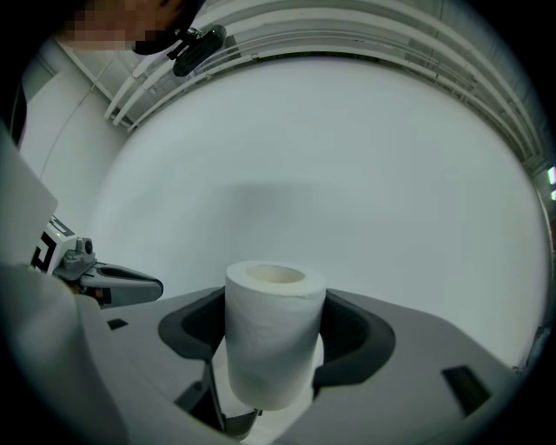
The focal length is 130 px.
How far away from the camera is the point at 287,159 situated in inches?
8.70

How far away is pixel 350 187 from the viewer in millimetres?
182

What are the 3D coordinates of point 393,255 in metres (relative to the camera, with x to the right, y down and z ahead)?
(0.155, 0.046, 0.140)

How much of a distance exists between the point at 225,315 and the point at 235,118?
44.5 centimetres

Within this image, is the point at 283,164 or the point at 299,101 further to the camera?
the point at 299,101

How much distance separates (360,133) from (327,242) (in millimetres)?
241

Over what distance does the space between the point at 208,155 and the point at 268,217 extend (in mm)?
236

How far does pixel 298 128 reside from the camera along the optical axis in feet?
0.809

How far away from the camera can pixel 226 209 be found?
0.212 m

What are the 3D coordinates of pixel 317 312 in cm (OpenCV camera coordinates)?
(2.7, 6.3, 7.8)

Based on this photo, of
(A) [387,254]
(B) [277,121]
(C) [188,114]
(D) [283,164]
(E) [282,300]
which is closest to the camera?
(E) [282,300]

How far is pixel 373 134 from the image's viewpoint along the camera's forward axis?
8.21 inches

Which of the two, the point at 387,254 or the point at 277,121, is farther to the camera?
the point at 277,121

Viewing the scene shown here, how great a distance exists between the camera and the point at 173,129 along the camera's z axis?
1.384 ft

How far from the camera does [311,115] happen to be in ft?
0.844

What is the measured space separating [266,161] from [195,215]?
0.547 ft

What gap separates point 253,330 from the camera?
68 mm

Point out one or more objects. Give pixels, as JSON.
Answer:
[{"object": "toilet paper roll", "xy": [273, 348]}]
